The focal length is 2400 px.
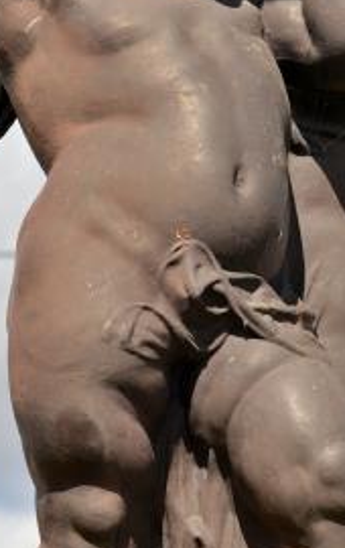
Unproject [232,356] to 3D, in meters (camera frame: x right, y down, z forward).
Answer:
(0.12, 0.17, 4.85)

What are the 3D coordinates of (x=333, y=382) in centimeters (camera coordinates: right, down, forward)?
(33, 22, 486)

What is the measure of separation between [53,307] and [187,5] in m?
0.74

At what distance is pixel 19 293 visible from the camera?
5.01 metres

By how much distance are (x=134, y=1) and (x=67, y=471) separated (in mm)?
1029

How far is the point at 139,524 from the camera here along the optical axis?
482cm

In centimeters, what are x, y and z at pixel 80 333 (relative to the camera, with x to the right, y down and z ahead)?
(-19, 12, 484)

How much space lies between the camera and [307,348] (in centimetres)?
490

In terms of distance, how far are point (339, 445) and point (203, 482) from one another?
12.4 inches

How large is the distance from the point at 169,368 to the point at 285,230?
411mm

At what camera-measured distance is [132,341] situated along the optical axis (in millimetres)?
4816

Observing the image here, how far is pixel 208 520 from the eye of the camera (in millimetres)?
4823

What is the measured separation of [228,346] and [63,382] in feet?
1.12

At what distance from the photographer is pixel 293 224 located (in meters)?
5.23

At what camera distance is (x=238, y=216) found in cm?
491

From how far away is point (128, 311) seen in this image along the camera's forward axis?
4.84 meters

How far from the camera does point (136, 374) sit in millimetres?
4815

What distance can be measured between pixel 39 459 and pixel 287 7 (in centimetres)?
119
